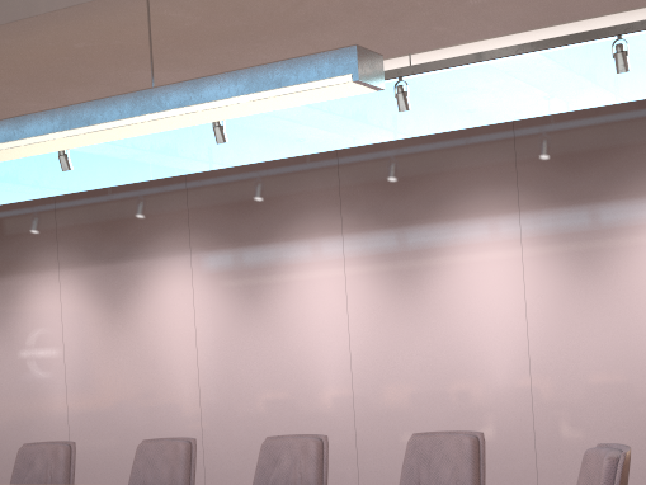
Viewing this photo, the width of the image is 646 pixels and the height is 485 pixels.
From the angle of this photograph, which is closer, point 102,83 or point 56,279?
point 102,83

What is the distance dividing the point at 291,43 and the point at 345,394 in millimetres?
3602

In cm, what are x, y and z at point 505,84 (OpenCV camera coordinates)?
(143, -124, 882)

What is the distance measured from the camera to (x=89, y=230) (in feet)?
35.0

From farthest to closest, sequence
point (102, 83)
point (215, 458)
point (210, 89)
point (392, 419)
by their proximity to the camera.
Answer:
1. point (215, 458)
2. point (392, 419)
3. point (102, 83)
4. point (210, 89)

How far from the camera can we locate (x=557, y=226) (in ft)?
26.8

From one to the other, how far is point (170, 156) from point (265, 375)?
2359 mm

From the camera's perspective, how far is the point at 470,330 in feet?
27.9

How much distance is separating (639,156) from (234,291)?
3676mm

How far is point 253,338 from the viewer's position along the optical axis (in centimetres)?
961

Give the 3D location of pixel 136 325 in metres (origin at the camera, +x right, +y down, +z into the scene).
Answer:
(-1.66, 0.75, 10.32)

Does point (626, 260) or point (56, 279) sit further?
point (56, 279)

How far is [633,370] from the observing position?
779 cm

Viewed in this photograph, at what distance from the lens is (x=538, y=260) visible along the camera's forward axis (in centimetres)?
824

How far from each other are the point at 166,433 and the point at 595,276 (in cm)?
420

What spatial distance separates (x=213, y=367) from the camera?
9.82 meters

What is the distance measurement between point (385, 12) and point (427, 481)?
2384mm

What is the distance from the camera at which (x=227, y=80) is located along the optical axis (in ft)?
15.3

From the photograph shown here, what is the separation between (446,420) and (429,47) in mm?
3241

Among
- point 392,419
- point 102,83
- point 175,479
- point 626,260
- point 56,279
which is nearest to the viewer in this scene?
point 175,479

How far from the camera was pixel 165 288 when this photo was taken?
10.1 metres

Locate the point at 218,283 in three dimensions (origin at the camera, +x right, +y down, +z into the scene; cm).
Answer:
(-89, 36, 984)

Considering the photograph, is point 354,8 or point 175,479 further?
point 175,479
